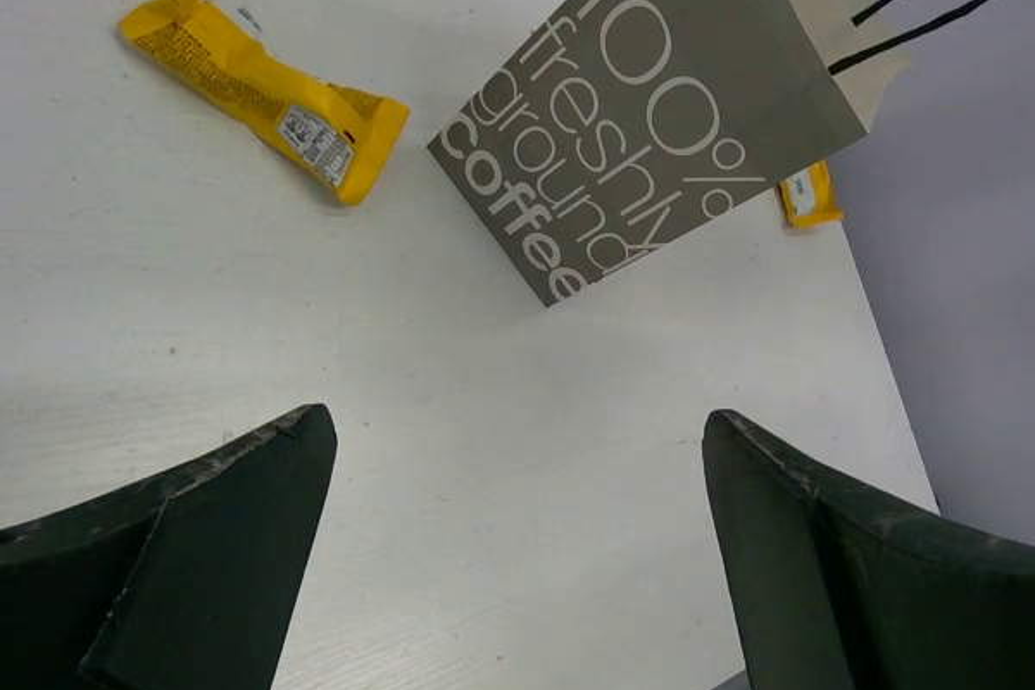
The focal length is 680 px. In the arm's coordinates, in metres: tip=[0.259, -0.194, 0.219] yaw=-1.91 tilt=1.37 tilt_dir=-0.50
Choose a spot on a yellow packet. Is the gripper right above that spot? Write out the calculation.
Yellow packet: pixel (338, 131)
Where the gripper would land: (246, 536)
Error right in the picture ≈ -0.001 m
Error up in the picture ≈ 0.195 m
Picture right, in the arm's axes = (cos(yaw), sin(yaw)) = (cos(-1.91), sin(-1.91)) = (-0.333, -0.943)
Picture up, in the arm's axes = (-sin(yaw), cos(yaw)) = (0.943, -0.333)
Move = error right × picture right + error up × picture up = -0.001 × (-0.333, -0.943) + 0.195 × (0.943, -0.333) = (0.184, -0.064) m
New position = tip + move = (0.259, -0.194) + (0.184, -0.064) = (0.443, -0.258) m
Distance to move = √(0.184² + (-0.064)²) = 0.195 m
Lined up (within 0.02 m)? 0.195 ≥ 0.02, so no
